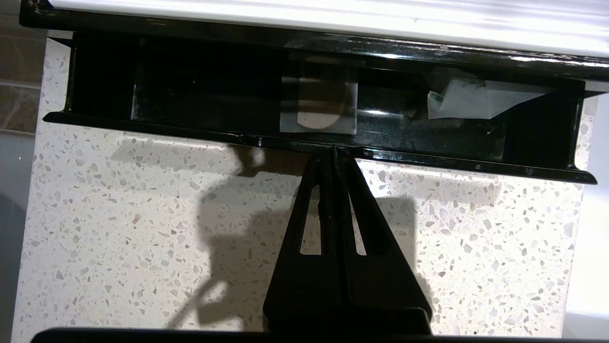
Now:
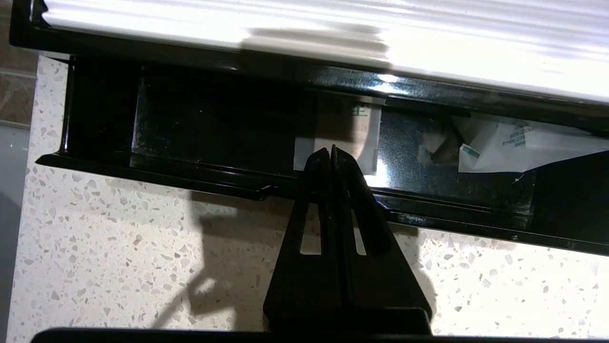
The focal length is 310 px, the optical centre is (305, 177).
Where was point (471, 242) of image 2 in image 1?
[451, 208]
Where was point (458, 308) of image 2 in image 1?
[442, 274]
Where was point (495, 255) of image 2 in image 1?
[474, 220]
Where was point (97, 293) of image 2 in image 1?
[99, 272]
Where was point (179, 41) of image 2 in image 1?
[167, 16]
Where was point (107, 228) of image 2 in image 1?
[108, 209]
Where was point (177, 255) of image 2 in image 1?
[173, 232]
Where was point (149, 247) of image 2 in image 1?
[147, 225]
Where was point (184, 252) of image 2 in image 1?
[180, 229]
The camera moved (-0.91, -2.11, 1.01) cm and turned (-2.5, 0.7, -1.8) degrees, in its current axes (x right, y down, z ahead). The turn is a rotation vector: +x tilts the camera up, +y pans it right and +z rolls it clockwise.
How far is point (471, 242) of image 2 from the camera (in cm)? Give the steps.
In image 1: (451, 208)
Lens distortion: small
Corrected for the turn = (451, 208) rotated by (2.5, -0.7, 1.8) degrees = (445, 199)
Disparity in y = 199 - 242 = -43 px
Pixels from centre = 199 - 177 = 22 px
Depth = (focal length * move down - pixels from centre * move ahead) / disparity = (310 * (-2.11) - 22 * 1.01) / (-43) = (-654.1 - 22.22) / (-43) = -676.32 / (-43) = 15.7 cm
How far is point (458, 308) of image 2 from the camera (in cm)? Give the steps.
In image 1: (442, 274)
Lens distortion: small
Corrected for the turn = (442, 274) rotated by (2.5, -0.7, 1.8) degrees = (433, 263)
Disparity in y = 263 - 308 = -45 px
Pixels from centre = 263 - 177 = 86 px
Depth = (focal length * move down - pixels from centre * move ahead) / disparity = (310 * (-2.11) - 86 * 1.01) / (-45) = (-654.1 - 86.86) / (-45) = -740.96 / (-45) = 16.5 cm
